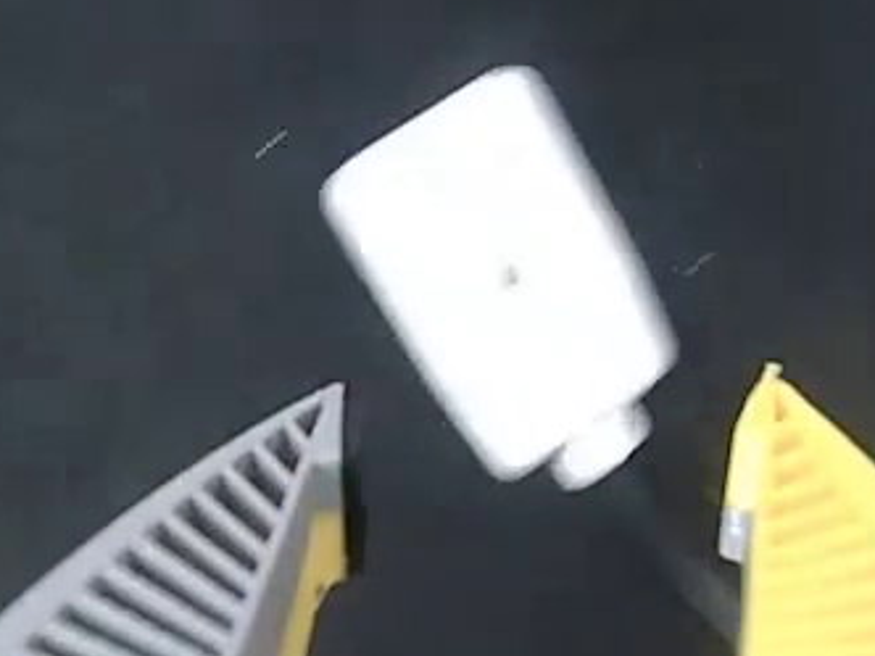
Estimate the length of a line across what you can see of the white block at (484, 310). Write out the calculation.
Physical size ~ 3.9 cm
Edges: (408, 357), (625, 226)
Size in pixels = sqrt((625 - 408)**2 + (357 - 226)**2) = 253 px
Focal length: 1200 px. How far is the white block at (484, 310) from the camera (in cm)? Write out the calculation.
Distance = focal length * physical size / size in pixels = 1200 * 3.9 / 253 = 18.5 cm
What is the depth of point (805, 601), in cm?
9.7
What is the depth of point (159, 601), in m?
0.094
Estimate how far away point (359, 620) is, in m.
0.182
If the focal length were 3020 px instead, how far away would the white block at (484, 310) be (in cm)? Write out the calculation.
Distance = focal length * physical size / size in pixels = 3020 * 3.9 / 253 = 46.6 cm
